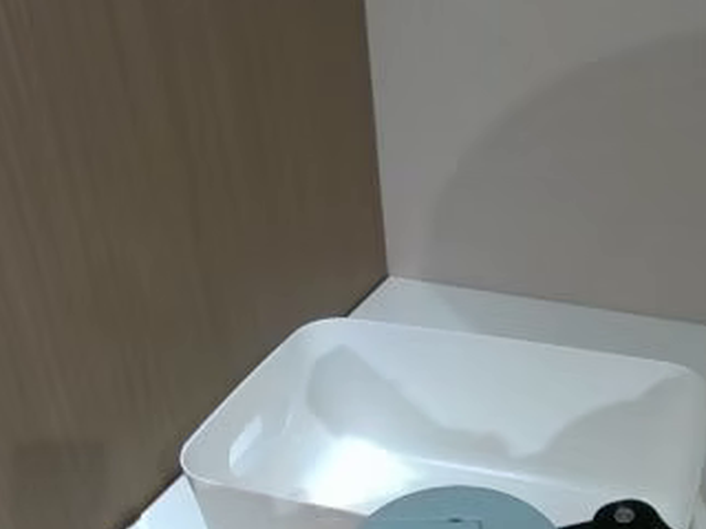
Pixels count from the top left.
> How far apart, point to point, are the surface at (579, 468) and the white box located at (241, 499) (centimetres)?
26.6
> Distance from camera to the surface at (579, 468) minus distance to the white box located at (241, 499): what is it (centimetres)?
12.9
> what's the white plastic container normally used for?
It's normally used for storing and carrying small items.
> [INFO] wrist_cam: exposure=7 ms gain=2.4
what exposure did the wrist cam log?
7 ms
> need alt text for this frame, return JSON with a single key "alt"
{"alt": "An open white plastic container on a white surface in a corner between a brown wood-grain panel and a pale wall"}
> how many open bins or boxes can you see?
Just one
